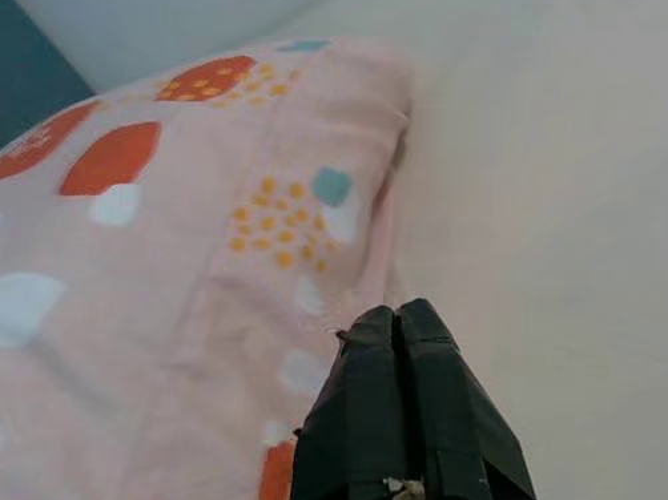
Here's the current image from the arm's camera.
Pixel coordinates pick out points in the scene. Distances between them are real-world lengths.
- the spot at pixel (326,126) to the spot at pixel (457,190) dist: 9 centimeters
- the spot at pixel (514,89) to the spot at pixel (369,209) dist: 15 centimeters
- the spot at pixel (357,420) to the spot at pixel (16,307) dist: 18 centimeters
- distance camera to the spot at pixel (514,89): 38 centimeters
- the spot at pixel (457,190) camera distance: 34 centimeters
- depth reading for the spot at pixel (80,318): 20 centimeters
